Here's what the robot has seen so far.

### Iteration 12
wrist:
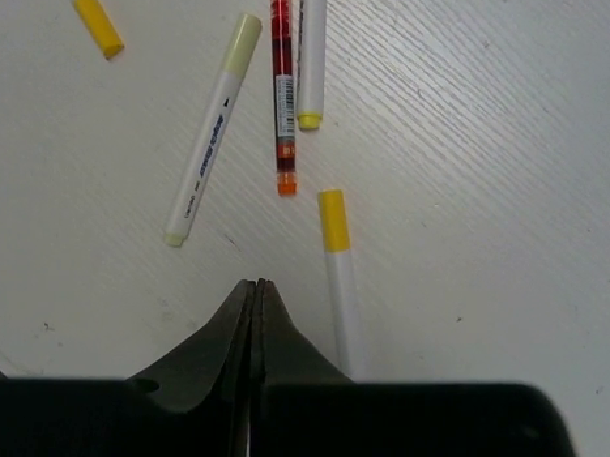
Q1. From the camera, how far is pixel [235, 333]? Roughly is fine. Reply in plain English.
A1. About 10 centimetres from the camera.

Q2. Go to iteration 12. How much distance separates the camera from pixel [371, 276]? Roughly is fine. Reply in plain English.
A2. I'd say 26 centimetres.


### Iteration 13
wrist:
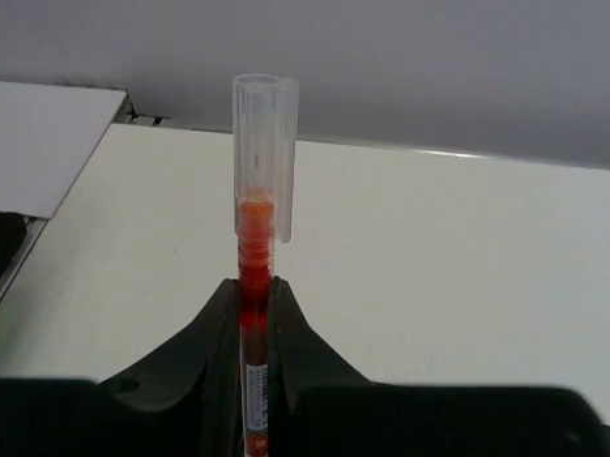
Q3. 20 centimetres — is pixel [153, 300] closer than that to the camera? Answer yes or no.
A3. No

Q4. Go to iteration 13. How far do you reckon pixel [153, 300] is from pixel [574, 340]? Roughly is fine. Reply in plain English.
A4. Looks like 33 centimetres.

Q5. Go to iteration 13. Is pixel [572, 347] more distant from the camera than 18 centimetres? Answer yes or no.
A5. Yes

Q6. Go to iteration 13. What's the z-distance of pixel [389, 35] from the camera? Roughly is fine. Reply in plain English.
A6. It's about 48 centimetres away.

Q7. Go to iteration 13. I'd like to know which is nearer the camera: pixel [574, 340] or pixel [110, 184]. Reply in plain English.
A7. I'd say pixel [574, 340].

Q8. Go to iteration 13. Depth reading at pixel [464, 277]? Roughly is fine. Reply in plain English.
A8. Looks like 43 centimetres.

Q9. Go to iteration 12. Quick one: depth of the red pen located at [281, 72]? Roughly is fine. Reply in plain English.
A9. Maybe 25 centimetres.

